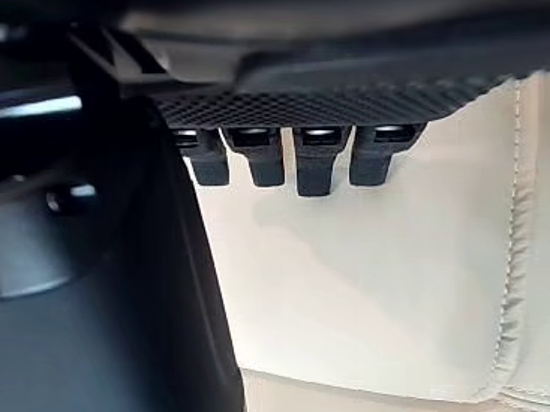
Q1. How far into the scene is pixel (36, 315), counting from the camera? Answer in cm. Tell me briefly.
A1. From the viewpoint of this photo, pixel (36, 315) is 4cm away.

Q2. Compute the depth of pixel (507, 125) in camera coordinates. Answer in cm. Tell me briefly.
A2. From where the picture was taken, pixel (507, 125) is about 19cm away.

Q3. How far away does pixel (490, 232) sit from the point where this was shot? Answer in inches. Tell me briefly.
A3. From the lens, pixel (490, 232) is about 8in away.

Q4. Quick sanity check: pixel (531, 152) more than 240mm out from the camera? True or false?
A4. false

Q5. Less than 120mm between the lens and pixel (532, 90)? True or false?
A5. false

